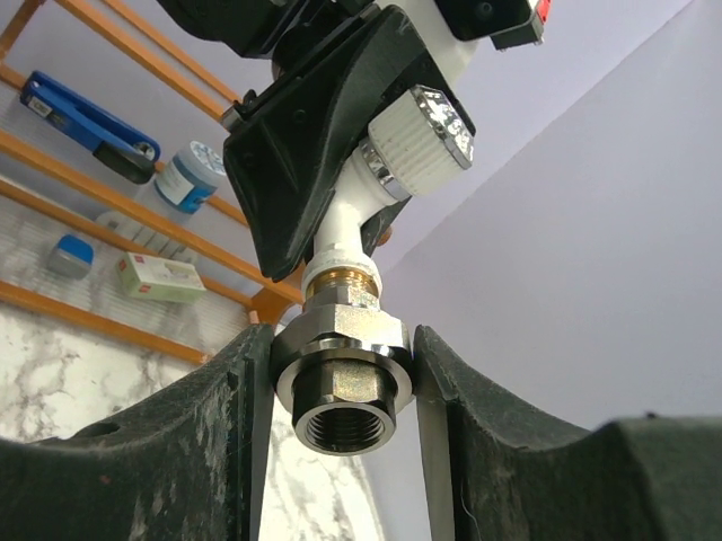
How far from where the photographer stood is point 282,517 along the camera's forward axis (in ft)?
2.020

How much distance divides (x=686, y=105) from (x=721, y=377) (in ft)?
1.392

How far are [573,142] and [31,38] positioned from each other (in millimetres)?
820

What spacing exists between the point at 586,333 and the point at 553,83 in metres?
0.444

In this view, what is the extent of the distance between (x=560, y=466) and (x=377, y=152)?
0.156 m

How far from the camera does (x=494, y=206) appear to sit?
906mm

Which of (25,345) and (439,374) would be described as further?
(25,345)

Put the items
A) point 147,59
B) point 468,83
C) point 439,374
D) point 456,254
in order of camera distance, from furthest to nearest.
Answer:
point 456,254 > point 468,83 > point 147,59 > point 439,374

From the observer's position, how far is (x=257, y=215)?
20.1cm

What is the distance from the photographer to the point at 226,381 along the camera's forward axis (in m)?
0.098

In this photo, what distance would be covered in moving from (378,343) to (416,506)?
71.4cm

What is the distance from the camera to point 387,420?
4.90 inches

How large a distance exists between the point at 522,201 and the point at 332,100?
2.431 ft

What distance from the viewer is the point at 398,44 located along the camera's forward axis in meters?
0.202

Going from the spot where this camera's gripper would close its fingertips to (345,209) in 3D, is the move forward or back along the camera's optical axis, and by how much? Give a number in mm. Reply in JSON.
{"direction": "forward", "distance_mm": 42}

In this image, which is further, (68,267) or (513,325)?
(513,325)

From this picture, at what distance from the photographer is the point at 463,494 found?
7.2 cm

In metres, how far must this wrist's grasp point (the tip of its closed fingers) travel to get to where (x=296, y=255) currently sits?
0.042

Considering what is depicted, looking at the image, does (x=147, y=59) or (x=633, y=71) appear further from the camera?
(x=633, y=71)

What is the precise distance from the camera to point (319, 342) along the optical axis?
0.415 ft

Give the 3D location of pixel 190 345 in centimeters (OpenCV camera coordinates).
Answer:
(-24.4, 10.7, 69.7)

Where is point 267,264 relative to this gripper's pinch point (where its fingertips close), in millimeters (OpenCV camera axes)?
(-29, -22, 30)

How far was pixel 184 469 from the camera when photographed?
7.1 centimetres

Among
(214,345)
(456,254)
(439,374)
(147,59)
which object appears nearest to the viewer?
(439,374)

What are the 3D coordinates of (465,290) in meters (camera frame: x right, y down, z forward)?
(0.184, 0.035, 0.866)

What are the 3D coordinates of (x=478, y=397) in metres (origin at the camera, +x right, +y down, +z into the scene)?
(0.021, 0.023, 0.088)

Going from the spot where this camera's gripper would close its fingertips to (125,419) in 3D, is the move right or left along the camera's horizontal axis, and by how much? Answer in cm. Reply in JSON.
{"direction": "left", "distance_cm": 3.3}
